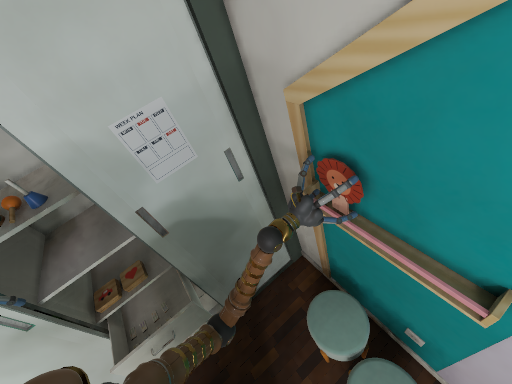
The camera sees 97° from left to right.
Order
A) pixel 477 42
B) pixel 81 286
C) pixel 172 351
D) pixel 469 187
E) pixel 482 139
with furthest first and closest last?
pixel 81 286 → pixel 172 351 → pixel 469 187 → pixel 482 139 → pixel 477 42

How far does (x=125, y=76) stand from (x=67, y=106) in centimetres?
18.6

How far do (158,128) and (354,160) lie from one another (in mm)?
687

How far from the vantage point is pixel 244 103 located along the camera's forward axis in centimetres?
96.2

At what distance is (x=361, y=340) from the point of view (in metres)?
1.084

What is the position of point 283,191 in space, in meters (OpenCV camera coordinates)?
(0.168, -0.003, 1.389)

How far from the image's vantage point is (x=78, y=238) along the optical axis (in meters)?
1.188

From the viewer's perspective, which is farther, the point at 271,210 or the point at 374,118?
the point at 271,210

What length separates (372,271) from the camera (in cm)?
107.8

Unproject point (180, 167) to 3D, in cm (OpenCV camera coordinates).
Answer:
(-31.6, -10.2, 95.0)

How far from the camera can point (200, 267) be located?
1.307m

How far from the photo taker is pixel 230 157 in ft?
3.558

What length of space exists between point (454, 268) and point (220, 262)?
1.098m

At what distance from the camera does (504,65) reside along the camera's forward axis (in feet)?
1.076

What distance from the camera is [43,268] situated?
110.8 centimetres

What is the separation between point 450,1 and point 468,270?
0.635 meters

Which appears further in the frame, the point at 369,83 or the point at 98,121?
the point at 98,121

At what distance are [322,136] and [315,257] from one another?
1192mm

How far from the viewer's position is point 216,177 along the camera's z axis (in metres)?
1.078

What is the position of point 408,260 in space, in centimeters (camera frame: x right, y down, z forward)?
(44.5, 20.0, 66.3)

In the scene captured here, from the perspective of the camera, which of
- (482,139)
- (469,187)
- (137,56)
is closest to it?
(482,139)

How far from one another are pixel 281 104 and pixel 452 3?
55.7cm

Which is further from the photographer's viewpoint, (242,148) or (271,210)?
(271,210)
